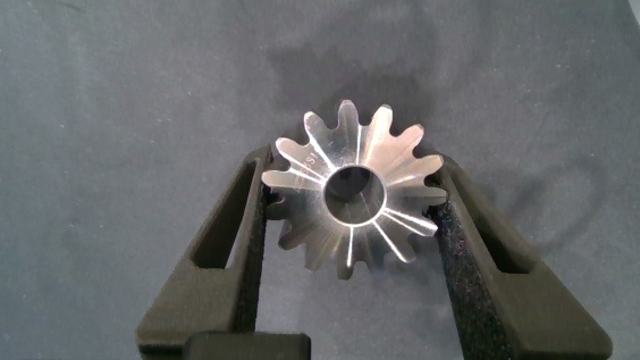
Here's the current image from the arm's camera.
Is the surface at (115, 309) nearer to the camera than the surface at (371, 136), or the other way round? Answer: The surface at (371, 136).
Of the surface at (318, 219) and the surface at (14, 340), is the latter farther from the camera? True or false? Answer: True.
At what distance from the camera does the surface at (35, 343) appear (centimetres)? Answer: 19.1 centimetres.
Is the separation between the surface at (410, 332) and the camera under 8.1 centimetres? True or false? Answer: False.
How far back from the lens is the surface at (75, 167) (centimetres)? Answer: 16.1 centimetres.
